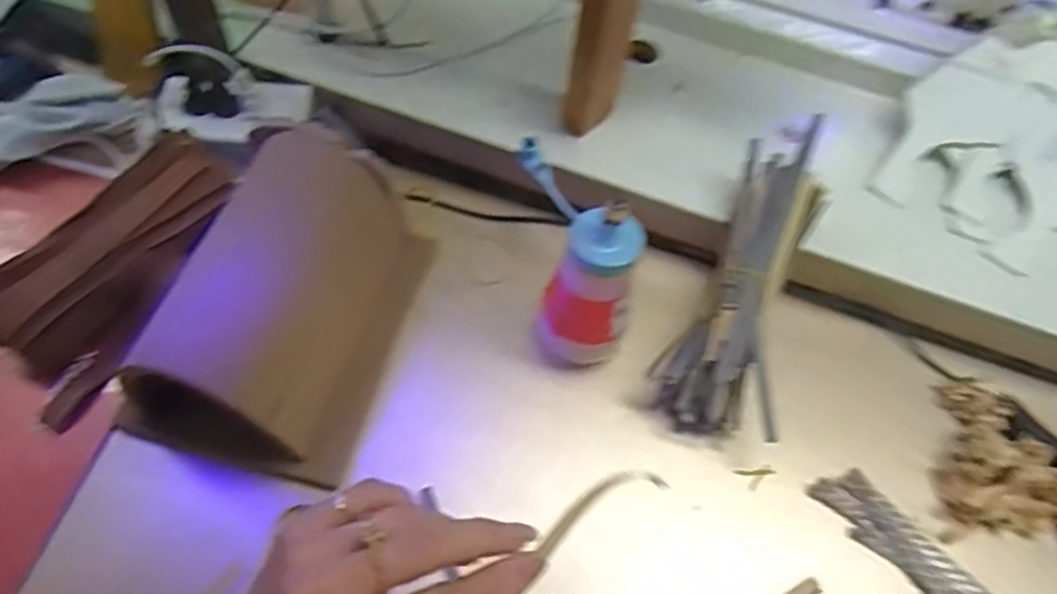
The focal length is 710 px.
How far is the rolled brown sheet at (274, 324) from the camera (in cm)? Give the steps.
Edge pixels: (346, 144), (217, 457)
Physical size ≈ 23.0 cm
Size in the image = √((346 − 217)² + (457 − 144)²) = 339 px
Distance = focal length × physical size ÷ size in the image = 710 × 23.0 ÷ 339 = 48.2 cm
